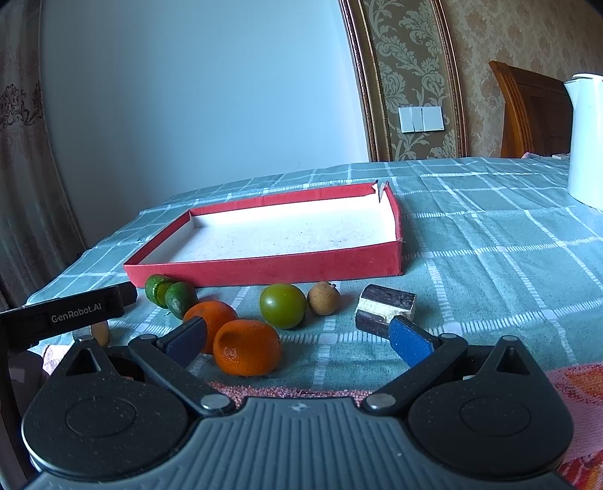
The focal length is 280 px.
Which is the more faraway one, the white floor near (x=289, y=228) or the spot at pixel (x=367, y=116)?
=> The spot at pixel (x=367, y=116)
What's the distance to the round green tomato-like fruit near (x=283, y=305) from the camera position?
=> 19.8cm
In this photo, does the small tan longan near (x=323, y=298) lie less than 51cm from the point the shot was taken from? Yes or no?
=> Yes
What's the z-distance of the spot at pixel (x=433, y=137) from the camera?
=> 85.8cm
